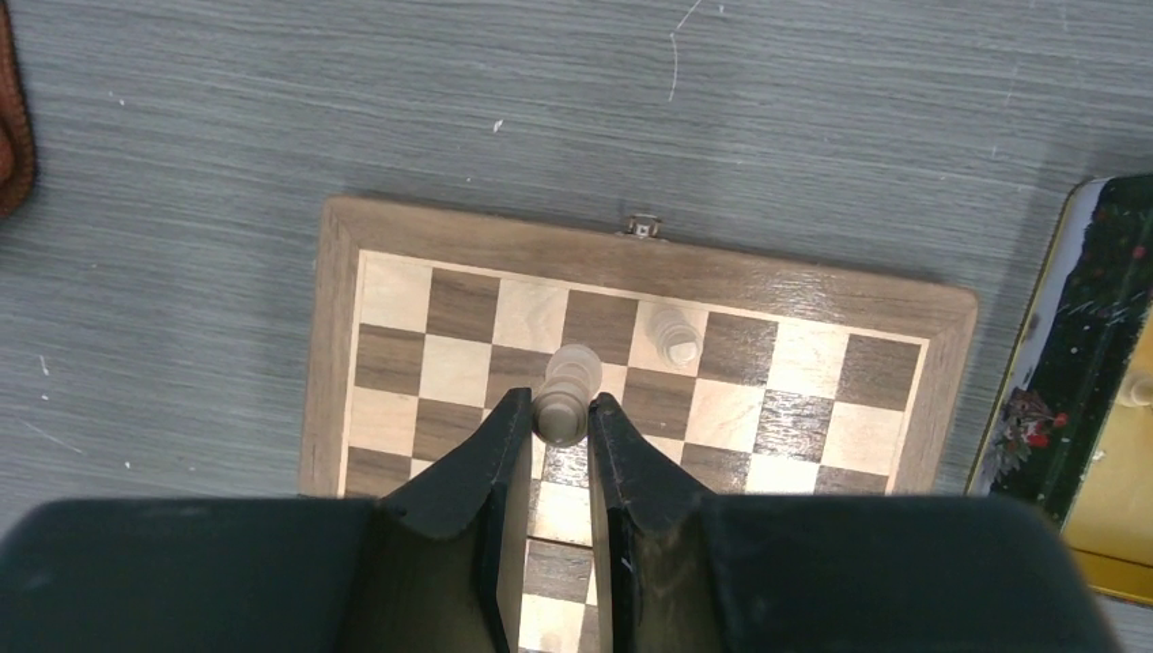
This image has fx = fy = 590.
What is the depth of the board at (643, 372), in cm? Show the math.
True span ≈ 28.7 cm
Opposite edges: (311, 344), (954, 399)
Apparent span = √((954 - 311)² + (399 - 344)²) = 645 px
Distance from the camera = focal length · true span / apparent span = 590 · 28.7 / 645 = 26.3 cm
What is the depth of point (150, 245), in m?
0.294
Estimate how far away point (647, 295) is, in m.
0.256
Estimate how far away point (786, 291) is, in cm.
25.1
